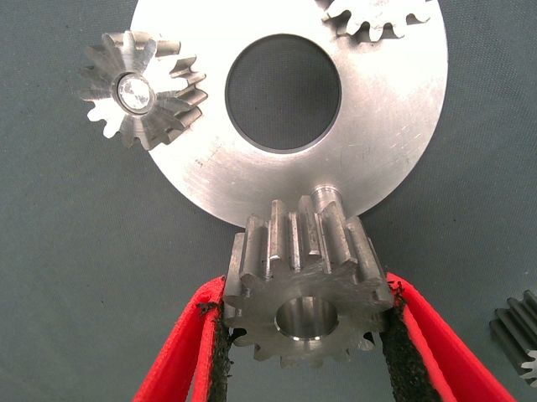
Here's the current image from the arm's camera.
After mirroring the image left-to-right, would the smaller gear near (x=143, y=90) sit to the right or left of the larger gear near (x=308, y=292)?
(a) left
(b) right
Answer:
b
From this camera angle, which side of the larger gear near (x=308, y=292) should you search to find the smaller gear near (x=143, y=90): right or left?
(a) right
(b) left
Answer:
b
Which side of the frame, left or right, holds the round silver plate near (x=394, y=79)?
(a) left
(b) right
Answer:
b
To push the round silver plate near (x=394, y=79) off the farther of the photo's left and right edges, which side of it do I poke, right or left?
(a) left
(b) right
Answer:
b
